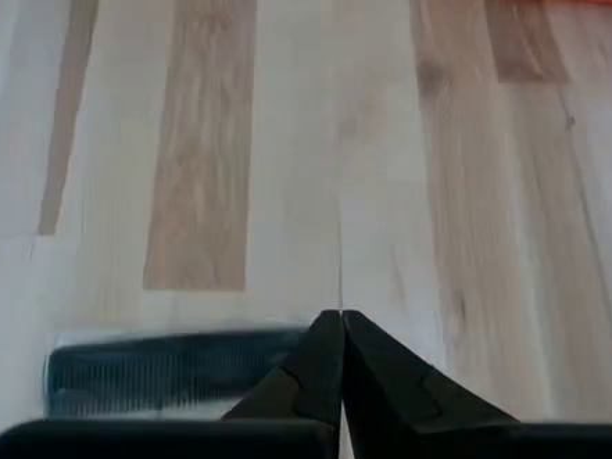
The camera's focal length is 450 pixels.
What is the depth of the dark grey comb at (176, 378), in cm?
18.4
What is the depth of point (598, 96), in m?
0.23
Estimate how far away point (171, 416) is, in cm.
18.1
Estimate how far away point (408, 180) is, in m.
0.22
